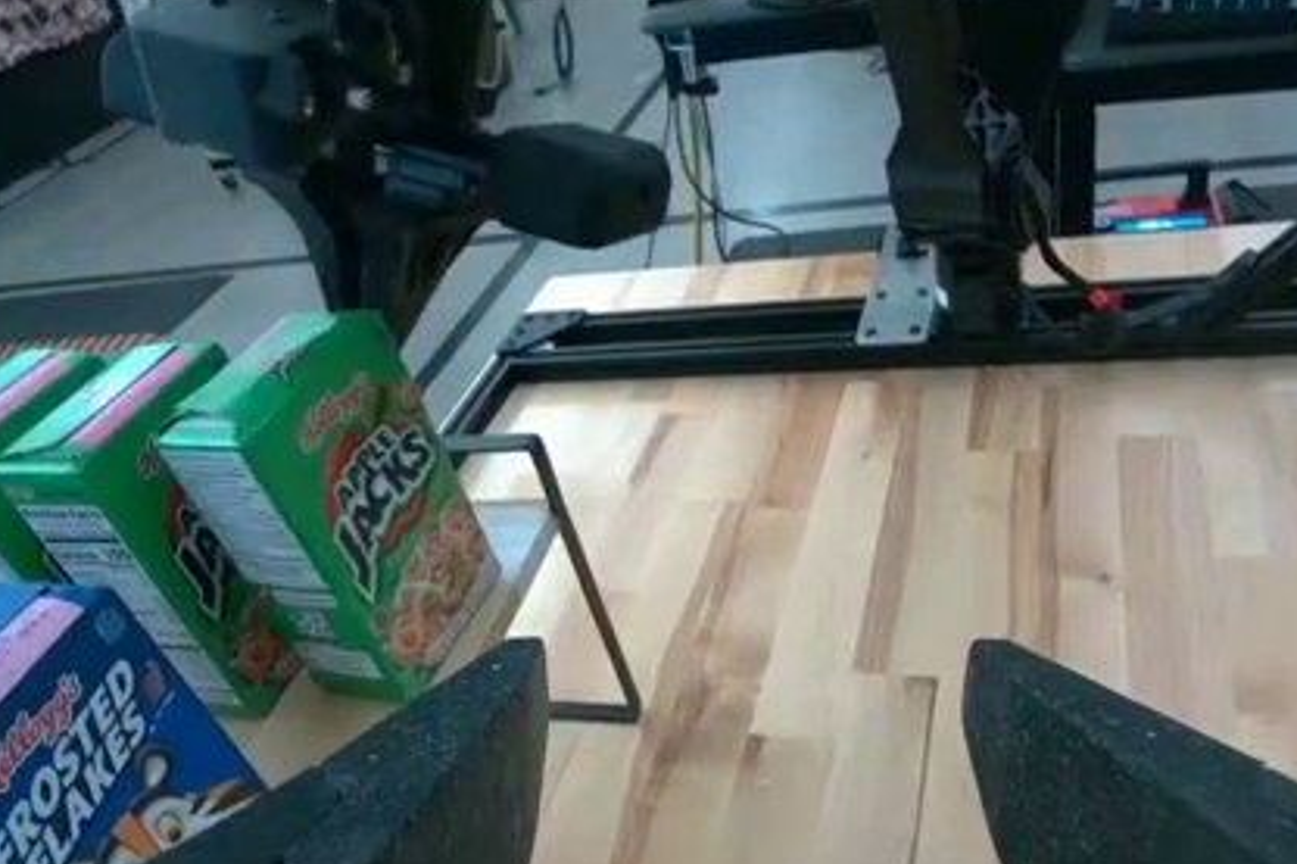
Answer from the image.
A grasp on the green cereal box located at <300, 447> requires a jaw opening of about 7.9 centimetres.
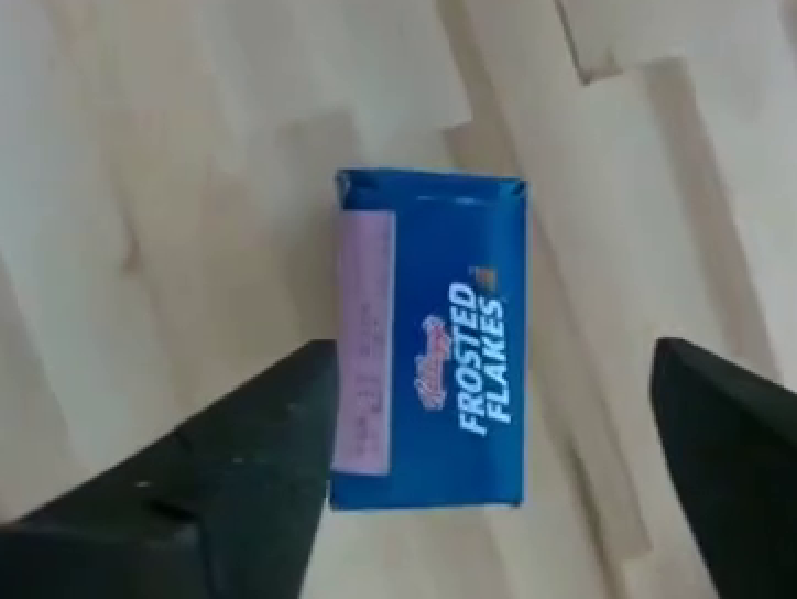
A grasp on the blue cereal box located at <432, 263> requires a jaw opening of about 3.9 centimetres.
